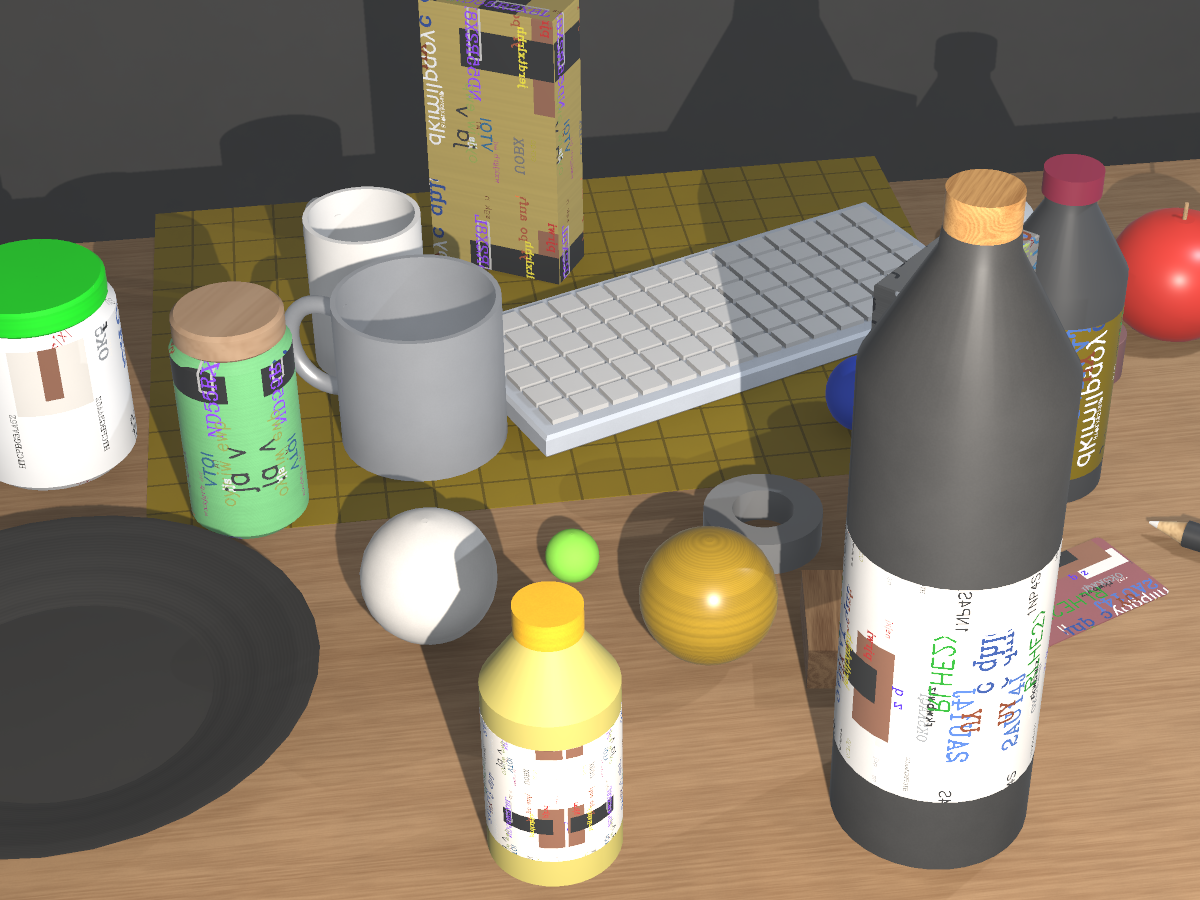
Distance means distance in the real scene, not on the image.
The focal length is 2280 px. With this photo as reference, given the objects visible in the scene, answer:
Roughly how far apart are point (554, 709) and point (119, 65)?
3.038 feet

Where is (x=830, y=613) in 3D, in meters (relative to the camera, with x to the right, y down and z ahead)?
(0.111, 0.079, 1.098)

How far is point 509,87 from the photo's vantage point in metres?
1.331

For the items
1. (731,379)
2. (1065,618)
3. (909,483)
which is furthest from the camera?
(731,379)

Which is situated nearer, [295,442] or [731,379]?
[295,442]

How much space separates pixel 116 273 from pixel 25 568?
31.2cm

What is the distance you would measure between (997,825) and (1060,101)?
0.964 metres

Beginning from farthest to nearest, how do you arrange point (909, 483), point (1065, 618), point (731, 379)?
point (731, 379)
point (1065, 618)
point (909, 483)

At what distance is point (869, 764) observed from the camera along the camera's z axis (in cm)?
97.4

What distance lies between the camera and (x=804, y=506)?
117.6 cm

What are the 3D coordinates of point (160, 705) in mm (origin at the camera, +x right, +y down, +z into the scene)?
(-208, 121, 1079)

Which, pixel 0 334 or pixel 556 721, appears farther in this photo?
pixel 0 334

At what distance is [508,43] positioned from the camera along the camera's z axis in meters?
1.315

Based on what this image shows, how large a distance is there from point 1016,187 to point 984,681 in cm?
20.9

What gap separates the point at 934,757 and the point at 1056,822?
94 mm

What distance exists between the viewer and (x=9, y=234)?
5.800 feet

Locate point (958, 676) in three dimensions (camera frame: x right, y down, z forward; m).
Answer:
(0.146, 0.092, 0.927)

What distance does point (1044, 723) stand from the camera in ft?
3.500

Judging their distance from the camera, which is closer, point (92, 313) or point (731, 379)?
point (92, 313)

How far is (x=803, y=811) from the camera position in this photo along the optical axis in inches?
40.21

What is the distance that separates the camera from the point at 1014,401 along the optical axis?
33.74 inches

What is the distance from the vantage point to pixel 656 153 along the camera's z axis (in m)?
1.801

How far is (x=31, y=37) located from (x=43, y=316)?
1.900 ft
